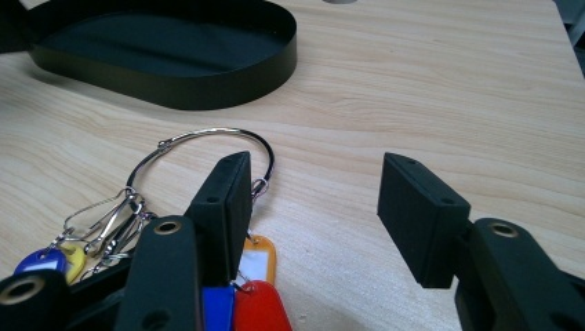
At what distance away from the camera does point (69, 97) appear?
0.819 feet

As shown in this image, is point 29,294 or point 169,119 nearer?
point 29,294

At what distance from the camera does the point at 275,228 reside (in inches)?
6.30

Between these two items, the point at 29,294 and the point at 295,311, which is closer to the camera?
the point at 29,294

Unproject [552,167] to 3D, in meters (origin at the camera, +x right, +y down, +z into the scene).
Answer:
(0.162, 0.001, 0.184)

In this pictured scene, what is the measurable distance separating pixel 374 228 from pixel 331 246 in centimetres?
2.6

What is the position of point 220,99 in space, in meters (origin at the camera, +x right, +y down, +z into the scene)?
(-0.054, -0.050, 0.226)

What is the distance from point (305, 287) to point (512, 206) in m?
0.125

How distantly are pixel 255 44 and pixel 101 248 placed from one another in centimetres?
23.0

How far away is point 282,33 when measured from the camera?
303 mm

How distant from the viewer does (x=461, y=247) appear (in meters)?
0.073

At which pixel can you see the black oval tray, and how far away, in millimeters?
[207,86], 215 millimeters

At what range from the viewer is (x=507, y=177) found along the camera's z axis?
0.180 m

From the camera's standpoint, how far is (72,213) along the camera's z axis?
170 millimetres

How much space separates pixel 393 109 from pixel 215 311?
7.20 inches

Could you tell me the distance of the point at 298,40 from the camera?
0.309 m

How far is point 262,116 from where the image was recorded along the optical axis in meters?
0.225

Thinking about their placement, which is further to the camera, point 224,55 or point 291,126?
point 224,55

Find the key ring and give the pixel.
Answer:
[207,141]
